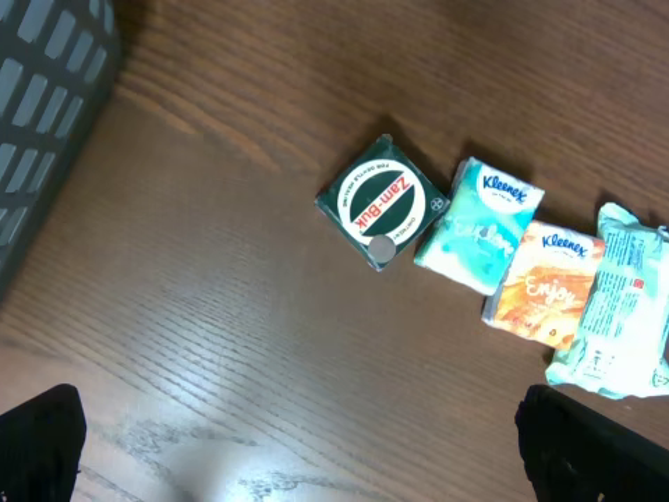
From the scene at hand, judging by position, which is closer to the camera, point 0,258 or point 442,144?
point 0,258

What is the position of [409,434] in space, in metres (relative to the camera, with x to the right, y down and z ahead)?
(0.052, 0.130, 0.325)

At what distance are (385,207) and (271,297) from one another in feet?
0.33

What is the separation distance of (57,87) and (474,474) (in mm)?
360

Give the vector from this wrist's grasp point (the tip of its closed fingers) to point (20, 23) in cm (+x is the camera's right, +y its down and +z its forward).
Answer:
(-11.7, -12.5, 7.5)

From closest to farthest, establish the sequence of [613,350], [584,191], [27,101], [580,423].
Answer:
[580,423] < [27,101] < [613,350] < [584,191]

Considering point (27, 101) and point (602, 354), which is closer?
point (27, 101)

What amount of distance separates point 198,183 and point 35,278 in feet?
0.44

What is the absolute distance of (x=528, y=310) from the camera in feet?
0.97

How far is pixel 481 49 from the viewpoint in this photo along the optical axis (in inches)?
12.32

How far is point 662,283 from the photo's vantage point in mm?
295

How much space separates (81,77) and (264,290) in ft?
0.56

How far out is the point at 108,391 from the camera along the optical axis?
1.011ft

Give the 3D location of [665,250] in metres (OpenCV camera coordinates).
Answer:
(0.205, 0.000, 0.298)

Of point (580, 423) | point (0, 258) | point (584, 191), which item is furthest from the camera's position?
point (584, 191)

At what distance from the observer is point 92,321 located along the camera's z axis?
0.30 meters

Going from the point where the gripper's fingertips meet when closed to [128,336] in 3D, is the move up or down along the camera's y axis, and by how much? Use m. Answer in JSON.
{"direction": "down", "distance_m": 0.027}

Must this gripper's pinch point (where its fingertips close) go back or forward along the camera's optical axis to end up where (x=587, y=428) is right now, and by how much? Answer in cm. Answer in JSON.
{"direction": "back", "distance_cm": 1.8}

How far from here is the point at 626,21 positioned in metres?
0.32

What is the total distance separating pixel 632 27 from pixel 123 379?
424mm

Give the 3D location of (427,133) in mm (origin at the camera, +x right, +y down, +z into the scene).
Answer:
(62, -80, 313)

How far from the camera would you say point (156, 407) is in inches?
12.25

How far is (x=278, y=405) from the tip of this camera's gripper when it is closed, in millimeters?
237

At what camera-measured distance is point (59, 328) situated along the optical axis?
0.30 metres

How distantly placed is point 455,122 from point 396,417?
8.21 inches

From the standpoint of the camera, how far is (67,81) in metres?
0.23
